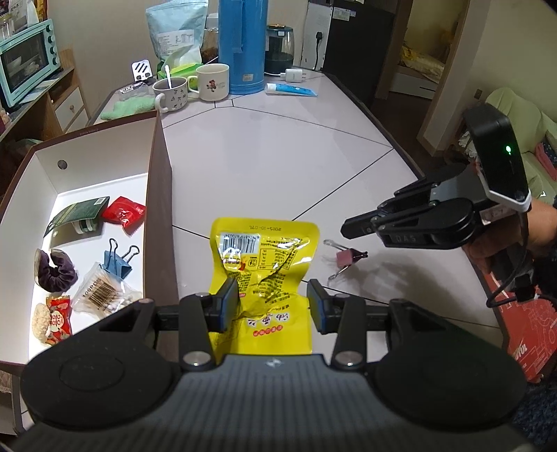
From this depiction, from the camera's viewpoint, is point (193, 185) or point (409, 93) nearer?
point (193, 185)

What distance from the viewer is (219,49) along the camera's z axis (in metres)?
0.545

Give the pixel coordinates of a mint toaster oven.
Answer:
[30, 62]

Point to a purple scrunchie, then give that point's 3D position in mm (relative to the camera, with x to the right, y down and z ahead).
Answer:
(53, 270), at (-287, 64, 243)

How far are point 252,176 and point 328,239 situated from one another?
0.165 m

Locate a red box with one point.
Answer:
[526, 334]

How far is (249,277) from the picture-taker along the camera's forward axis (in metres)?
0.158

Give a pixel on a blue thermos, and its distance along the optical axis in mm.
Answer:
(242, 45), 513 mm

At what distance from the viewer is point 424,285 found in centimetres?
31.8

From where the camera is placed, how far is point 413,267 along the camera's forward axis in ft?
1.101

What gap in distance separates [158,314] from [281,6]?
1.343 m

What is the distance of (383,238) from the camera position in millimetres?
205

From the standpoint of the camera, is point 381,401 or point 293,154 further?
point 293,154

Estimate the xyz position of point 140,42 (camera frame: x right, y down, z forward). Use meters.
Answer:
(-0.639, -0.859, 0.898)

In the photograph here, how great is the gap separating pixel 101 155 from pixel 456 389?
1.534 ft

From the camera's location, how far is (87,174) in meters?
0.359

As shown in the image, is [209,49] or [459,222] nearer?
[459,222]

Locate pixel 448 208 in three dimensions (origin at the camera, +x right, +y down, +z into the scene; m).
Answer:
(0.133, -0.010, 0.165)

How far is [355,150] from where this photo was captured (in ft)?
1.639

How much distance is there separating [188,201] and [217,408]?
0.363m

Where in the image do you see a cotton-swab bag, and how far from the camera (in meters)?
(102,292), 0.242 meters

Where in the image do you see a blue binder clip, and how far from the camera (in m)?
(117, 261), 0.284 m

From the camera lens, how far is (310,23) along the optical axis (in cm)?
92.3
